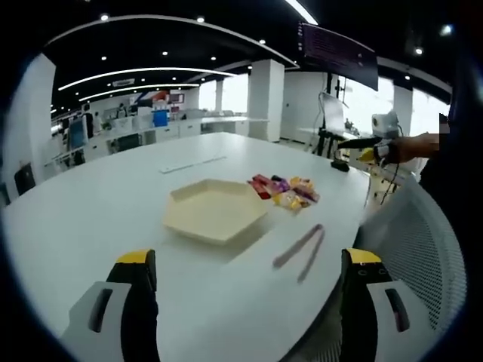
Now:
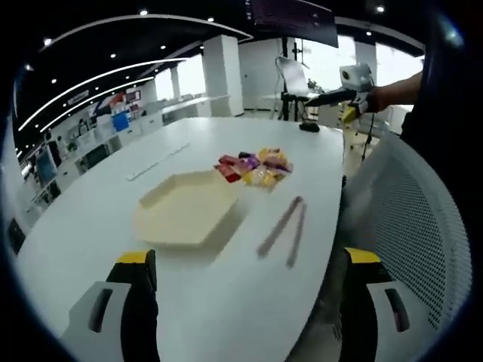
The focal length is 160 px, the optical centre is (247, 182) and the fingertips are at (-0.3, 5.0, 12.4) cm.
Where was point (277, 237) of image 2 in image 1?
[293, 255]
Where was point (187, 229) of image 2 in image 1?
[213, 228]
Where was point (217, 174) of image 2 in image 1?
[250, 189]
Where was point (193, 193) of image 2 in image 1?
[224, 199]
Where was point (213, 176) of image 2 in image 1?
[246, 190]
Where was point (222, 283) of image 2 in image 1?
[234, 283]
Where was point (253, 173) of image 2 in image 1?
[282, 196]
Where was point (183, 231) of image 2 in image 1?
[208, 228]
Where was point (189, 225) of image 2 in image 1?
[216, 225]
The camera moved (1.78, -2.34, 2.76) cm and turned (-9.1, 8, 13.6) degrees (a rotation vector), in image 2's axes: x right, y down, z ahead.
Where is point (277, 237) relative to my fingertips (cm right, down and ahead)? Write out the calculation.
In image 1: (293, 255)
Lens distortion: too large to triangulate
Depth ≈ 24.0 cm
Right of the camera ≈ 4.7 cm
Down from the camera ≈ 8.8 cm
Offset = (right, down, depth) - fingertips = (4.7, 8.8, 24.0) - (-0.3, 5.0, 12.4) = (5.0, 3.8, 11.6) cm
Would closing now pinch that exact spot? no
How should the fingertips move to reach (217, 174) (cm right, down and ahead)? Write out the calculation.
In image 1: (250, 189)
Lens distortion: too large to triangulate
Depth ≈ 35.7 cm
Right of the camera = (x - centre x) * depth / focal length = (217 - 247) * 35.7 / 160 = -6.7 cm
Down from the camera = (y - centre y) * depth / focal length = (174 - 182) * 35.7 / 160 = -1.8 cm
Offset = (right, down, depth) - fingertips = (-6.7, -1.8, 35.7) - (-0.3, 5.0, 12.4) = (-6.4, -6.8, 23.3) cm
Would closing now pinch that exact spot? no
